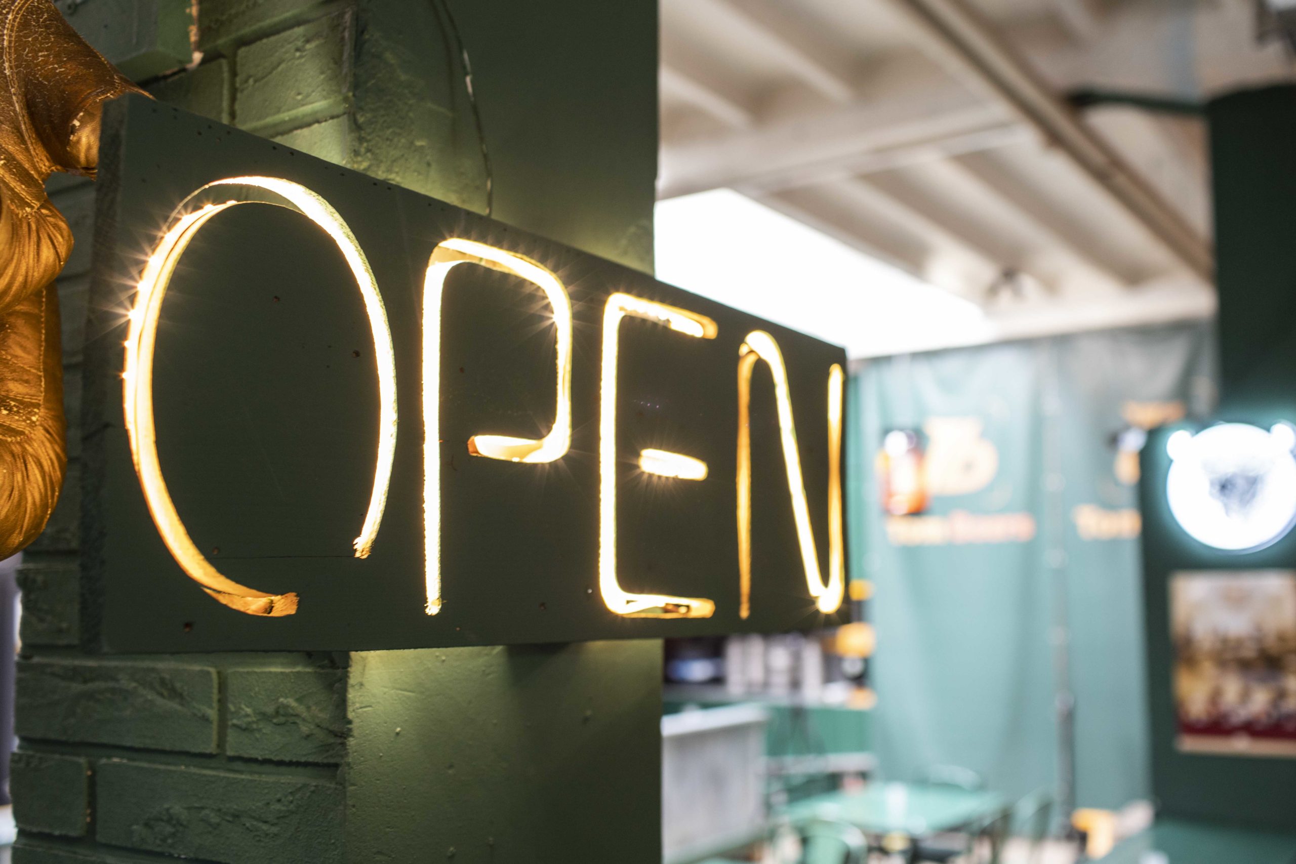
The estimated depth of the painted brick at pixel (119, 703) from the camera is 1.220 m.
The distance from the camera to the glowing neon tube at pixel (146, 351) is 1.010 m.
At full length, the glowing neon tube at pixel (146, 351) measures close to 0.257 m.
